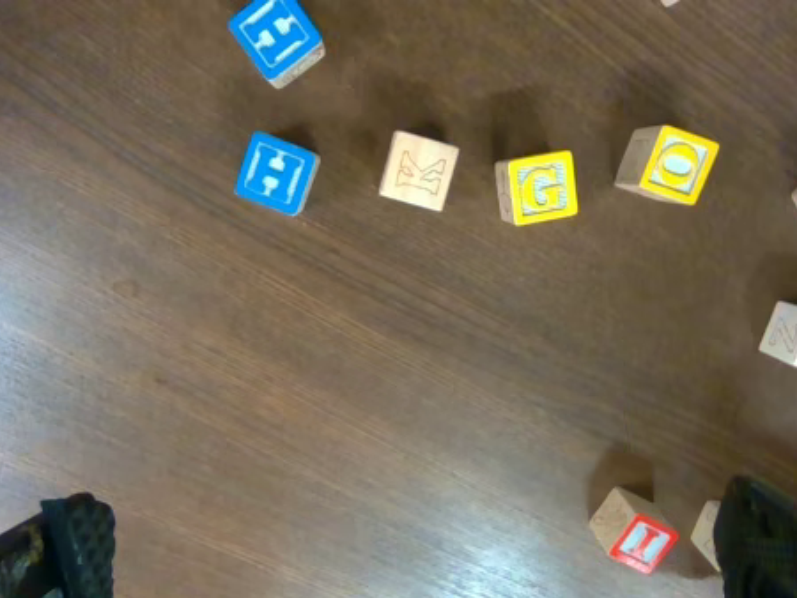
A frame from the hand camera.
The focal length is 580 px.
> How wide does the block @ <670, 156> measure?
roughly 3.9 centimetres
> Set the gripper width for the blue-framed cube @ <280, 165>: how wide is it?
roughly 3.1 centimetres
> I want to know how far the block @ <670, 156> is from the blue-framed cube @ <280, 165>.
roughly 18.2 centimetres
